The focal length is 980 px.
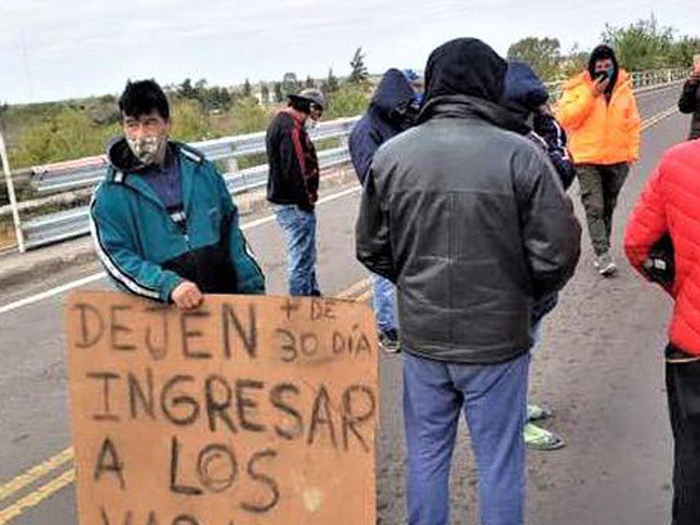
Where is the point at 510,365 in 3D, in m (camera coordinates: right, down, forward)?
(0.54, 0.34, 3.25)

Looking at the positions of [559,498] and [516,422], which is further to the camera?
[559,498]

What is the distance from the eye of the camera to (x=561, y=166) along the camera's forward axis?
4788 millimetres

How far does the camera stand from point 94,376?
12.4 ft

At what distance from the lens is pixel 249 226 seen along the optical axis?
13.1 m

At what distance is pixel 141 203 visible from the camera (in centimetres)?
384

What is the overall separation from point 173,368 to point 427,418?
3.22 feet

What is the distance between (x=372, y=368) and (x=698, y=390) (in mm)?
1129

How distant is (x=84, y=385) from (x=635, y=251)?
2.12 m

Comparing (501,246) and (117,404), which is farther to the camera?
(117,404)

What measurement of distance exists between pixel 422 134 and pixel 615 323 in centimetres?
429

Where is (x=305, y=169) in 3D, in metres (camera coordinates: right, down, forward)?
(-0.32, -0.66, 7.05)

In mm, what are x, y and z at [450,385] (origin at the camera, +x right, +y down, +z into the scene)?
(342, 417, 3315)

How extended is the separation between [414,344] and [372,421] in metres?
0.31

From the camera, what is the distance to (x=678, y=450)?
3.47 meters

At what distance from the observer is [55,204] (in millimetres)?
13401

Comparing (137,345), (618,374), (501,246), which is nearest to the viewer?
(501,246)

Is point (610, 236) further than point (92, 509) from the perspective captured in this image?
Yes

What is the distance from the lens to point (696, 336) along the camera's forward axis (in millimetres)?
3275

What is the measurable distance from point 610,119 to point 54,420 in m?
4.83

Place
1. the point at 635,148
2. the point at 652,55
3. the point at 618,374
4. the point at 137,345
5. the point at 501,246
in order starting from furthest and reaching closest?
1. the point at 652,55
2. the point at 635,148
3. the point at 618,374
4. the point at 137,345
5. the point at 501,246

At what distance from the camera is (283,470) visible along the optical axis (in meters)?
3.51

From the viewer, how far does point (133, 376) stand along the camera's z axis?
3711mm
